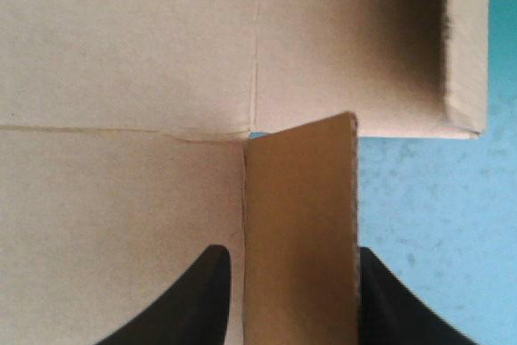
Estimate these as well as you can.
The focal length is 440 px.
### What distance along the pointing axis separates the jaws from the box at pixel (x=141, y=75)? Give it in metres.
0.056 m

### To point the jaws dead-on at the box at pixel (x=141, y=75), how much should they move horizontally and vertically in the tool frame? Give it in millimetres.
53 mm left and 46 mm up

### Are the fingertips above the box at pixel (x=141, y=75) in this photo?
no

